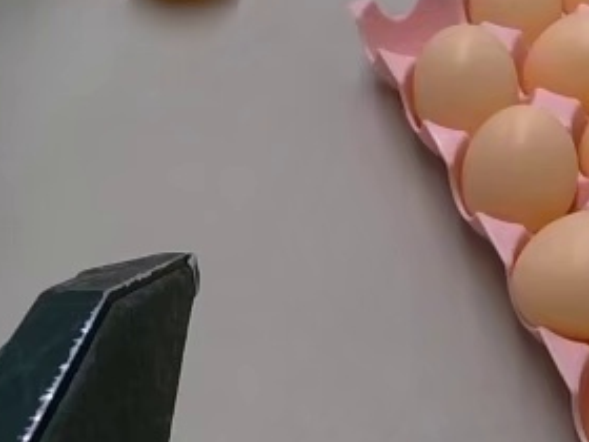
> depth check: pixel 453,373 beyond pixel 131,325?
yep
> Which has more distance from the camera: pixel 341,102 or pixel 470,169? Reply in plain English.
Looks like pixel 341,102.
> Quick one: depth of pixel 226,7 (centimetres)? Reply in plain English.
Its depth is about 39.0 centimeters.
